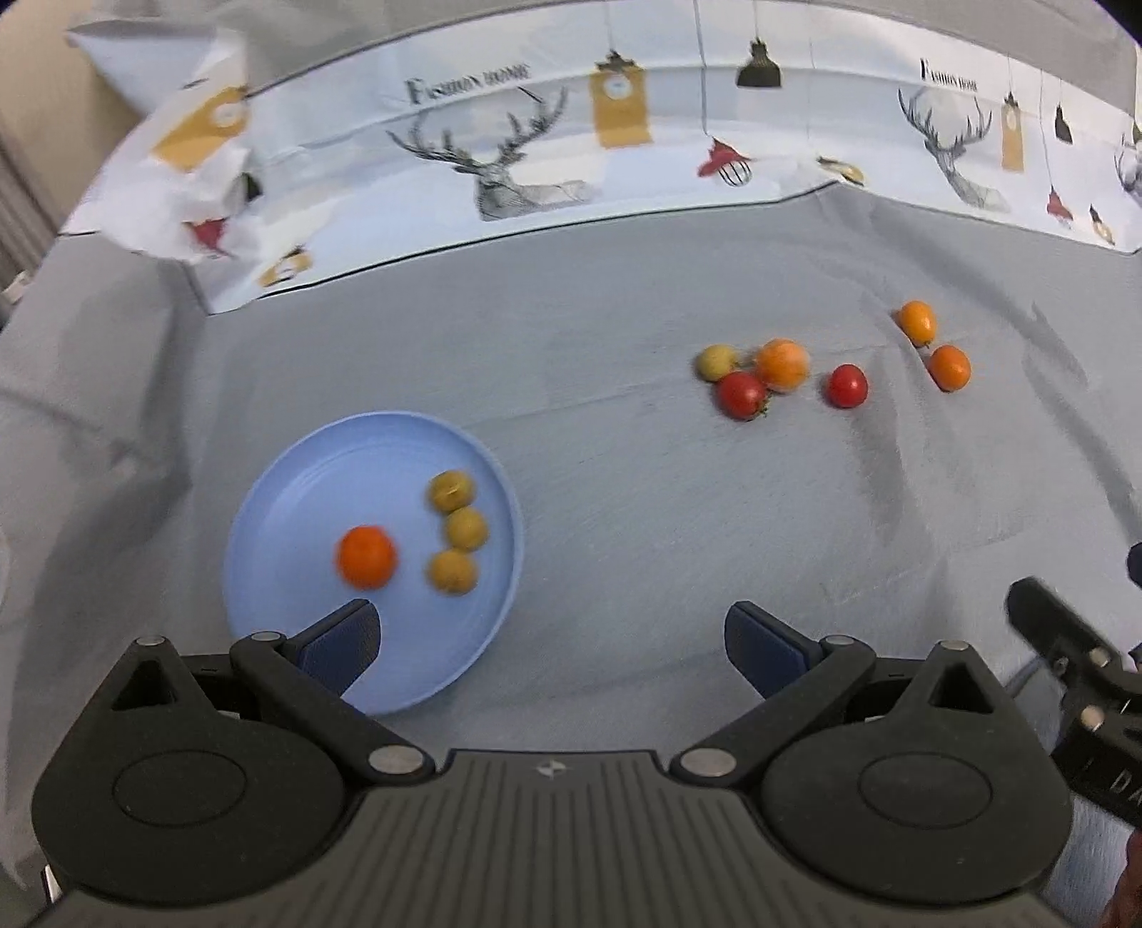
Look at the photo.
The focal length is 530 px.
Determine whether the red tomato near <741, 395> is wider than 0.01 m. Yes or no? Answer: Yes.
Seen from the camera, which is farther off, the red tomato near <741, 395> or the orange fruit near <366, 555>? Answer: red tomato
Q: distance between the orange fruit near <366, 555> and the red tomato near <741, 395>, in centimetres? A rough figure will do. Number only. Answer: 25
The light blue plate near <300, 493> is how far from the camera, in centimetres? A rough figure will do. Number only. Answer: 33
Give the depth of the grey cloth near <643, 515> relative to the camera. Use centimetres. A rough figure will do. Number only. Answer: 32
